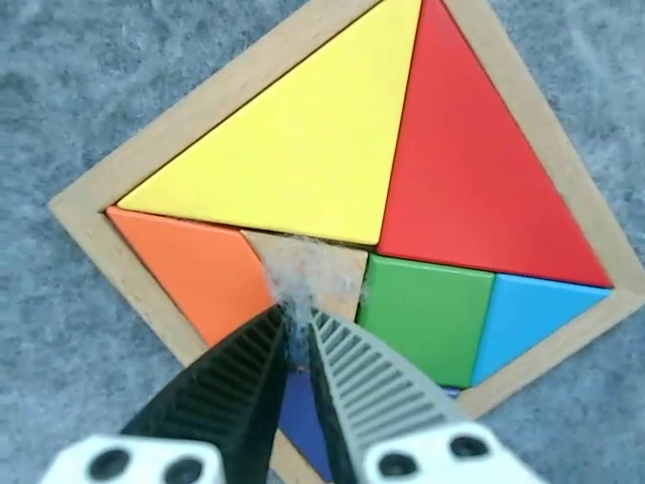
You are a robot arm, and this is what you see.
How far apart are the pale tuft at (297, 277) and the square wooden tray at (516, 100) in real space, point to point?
about 7.1 cm
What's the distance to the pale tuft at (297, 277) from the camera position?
about 11.8 cm
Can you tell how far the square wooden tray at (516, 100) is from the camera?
about 11.5 cm
